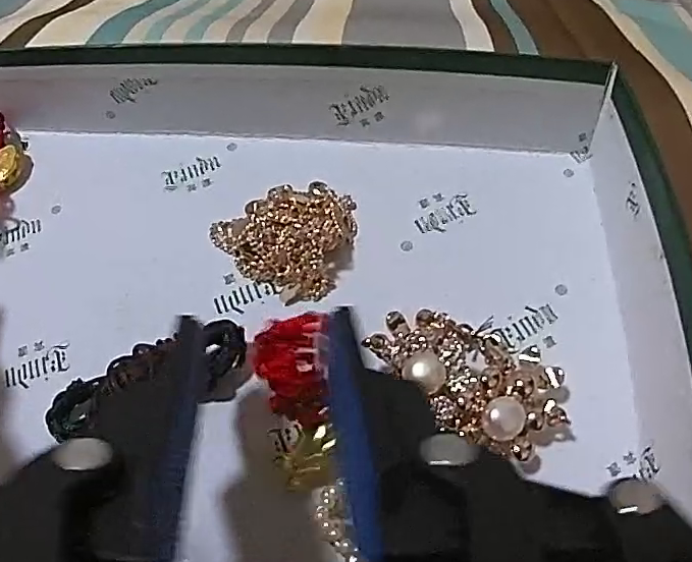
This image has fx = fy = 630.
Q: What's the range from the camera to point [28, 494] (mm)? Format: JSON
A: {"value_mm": 68}
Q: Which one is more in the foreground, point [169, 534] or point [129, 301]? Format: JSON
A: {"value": "point [169, 534]"}
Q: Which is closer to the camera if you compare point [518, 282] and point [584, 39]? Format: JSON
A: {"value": "point [518, 282]"}
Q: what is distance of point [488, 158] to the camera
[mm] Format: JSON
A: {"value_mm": 186}
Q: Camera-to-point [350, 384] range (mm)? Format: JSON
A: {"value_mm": 100}
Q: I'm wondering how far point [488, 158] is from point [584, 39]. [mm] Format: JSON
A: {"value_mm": 92}
